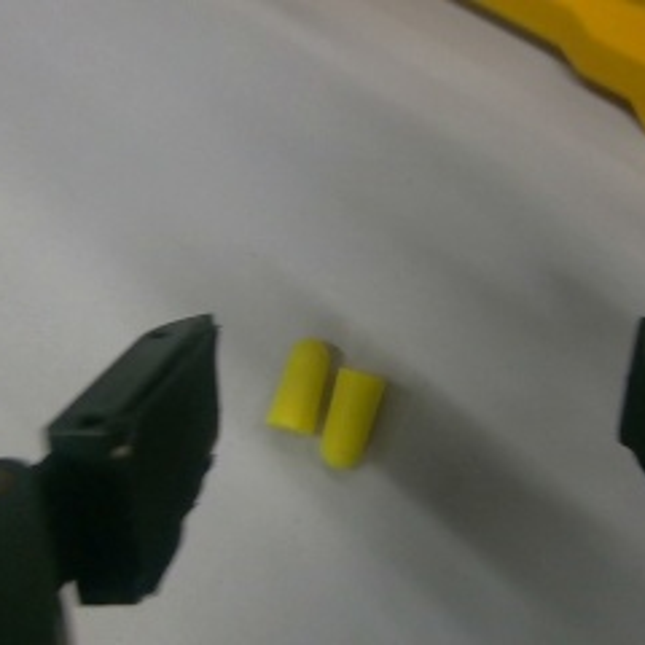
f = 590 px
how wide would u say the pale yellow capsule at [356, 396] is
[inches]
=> Close to 0.4 inches.
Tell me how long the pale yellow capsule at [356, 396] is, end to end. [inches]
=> 0.9 inches, roughly.
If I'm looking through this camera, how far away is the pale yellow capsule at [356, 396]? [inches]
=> It's 5.7 inches away.
